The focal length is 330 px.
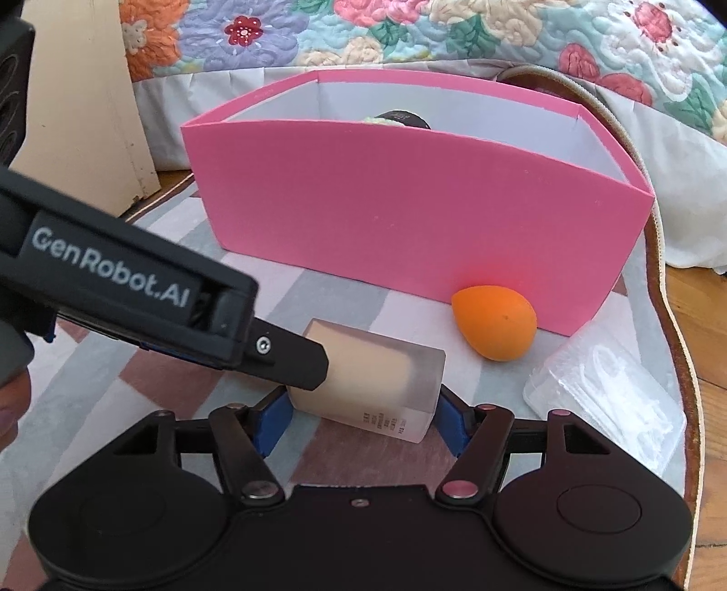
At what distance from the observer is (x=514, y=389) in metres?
0.166

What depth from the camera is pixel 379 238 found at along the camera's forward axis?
190mm

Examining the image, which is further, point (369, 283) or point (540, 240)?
point (369, 283)

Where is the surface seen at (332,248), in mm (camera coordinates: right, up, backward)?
(-17, 42, -210)

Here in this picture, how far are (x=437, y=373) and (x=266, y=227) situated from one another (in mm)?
155

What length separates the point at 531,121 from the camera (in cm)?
25.6

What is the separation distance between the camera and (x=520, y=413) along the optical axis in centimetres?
15.6

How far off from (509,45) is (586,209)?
0.842 feet

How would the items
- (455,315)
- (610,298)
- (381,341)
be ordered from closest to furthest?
(381,341), (455,315), (610,298)

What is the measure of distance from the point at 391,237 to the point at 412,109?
0.661 feet

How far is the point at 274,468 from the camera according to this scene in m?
0.142

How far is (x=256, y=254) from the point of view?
0.796 feet

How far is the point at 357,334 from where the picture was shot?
130 millimetres

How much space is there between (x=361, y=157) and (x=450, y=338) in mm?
110

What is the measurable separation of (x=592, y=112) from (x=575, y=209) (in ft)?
0.723

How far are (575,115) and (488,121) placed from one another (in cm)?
9.0

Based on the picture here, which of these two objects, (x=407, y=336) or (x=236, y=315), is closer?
(x=236, y=315)

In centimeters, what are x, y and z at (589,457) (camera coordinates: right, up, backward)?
(5.2, -3.2, -5.9)

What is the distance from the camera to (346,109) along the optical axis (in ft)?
1.048

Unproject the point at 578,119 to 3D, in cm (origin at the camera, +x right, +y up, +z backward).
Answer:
(20.4, 18.2, -22.6)

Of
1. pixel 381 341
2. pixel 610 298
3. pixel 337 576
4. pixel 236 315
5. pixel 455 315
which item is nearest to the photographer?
pixel 337 576

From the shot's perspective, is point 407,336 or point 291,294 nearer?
point 407,336

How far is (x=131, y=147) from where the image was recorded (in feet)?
0.985
